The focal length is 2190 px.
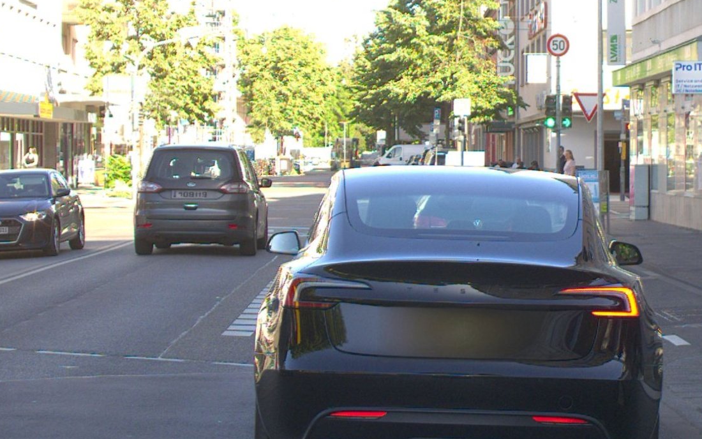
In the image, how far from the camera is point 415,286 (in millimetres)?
9043

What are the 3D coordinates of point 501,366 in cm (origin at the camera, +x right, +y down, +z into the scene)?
(61, 60, 892)

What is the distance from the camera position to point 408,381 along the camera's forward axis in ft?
29.2

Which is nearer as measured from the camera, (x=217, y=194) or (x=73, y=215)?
(x=217, y=194)

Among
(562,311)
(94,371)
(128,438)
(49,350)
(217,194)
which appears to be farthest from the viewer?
(217,194)

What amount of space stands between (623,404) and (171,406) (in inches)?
188

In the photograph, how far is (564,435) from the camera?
29.1 ft

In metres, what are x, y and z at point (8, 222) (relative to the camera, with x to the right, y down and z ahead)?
(-5.39, 0.05, 34.62)

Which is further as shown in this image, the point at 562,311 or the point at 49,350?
the point at 49,350

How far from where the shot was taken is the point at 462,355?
8.97 m

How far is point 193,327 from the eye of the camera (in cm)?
1987

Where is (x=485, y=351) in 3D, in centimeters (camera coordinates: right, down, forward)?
(55, 53, 892)

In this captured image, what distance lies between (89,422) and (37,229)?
22.3 m

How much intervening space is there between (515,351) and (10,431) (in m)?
4.18

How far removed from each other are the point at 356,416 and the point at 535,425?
0.77 metres

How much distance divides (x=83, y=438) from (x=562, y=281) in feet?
12.2

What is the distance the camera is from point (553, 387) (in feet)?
29.2

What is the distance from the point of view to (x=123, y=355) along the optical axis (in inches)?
667

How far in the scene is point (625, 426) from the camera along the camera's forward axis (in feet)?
29.3

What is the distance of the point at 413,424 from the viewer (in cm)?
899

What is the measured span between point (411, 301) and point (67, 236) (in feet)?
85.8

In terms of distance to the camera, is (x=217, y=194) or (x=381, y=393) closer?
(x=381, y=393)

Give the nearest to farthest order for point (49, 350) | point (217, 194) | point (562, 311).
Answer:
point (562, 311)
point (49, 350)
point (217, 194)
